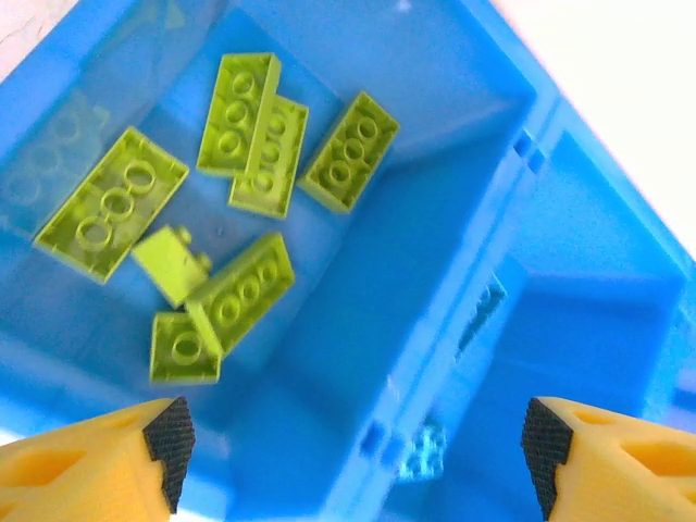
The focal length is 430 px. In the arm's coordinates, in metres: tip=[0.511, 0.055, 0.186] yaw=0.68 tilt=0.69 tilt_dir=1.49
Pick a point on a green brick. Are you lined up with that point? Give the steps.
Green brick: at (339, 173)
Spot straight below the gripper: (226, 342)
Error right in the image ~ 0.065 m
Error up in the image ~ 0.087 m
Image right, in the arm's axes = (cos(yaw), sin(yaw)) = (cos(0.68), sin(0.68)) = (0.778, 0.629)
Image up, in the arm's axes = (-sin(yaw), cos(yaw)) = (-0.629, 0.778)
Move = error right * image right + error up * image up = 0.065 * (0.778, 0.629) + 0.087 * (-0.629, 0.778) = (-0.004, 0.109) m
New position = tip + move = (0.511, 0.055) + (-0.004, 0.109) = (0.507, 0.164) m
Length of the move = sqrt((-0.004)**2 + 0.109**2) = 0.109 m
Lined up (within 0.02 m)? 0.109 >= 0.02, so no
